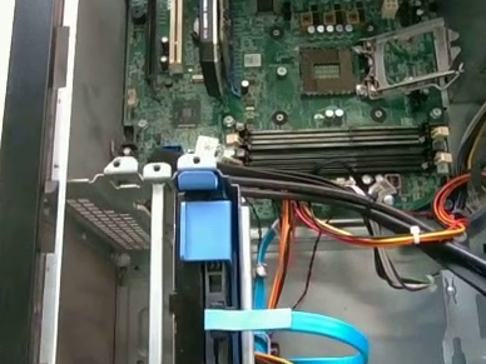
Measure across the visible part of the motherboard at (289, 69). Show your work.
Actual size: about 25.1 cm
Edges: (127, 63), (455, 77)
Size in pixels = sqrt((455 - 127)^2 + (77 - 63)^2) = 328 px
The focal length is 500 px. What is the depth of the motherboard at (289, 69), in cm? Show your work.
Distance from the camera = focal length * actual size / size in pixels = 500 * 25.1 / 328 = 38.3 cm
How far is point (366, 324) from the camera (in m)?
0.360
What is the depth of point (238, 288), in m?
0.220
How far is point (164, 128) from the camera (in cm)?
37.9
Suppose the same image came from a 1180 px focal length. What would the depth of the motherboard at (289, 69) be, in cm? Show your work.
Distance from the camera = focal length * actual size / size in pixels = 1180 * 25.1 / 328 = 90.3 cm
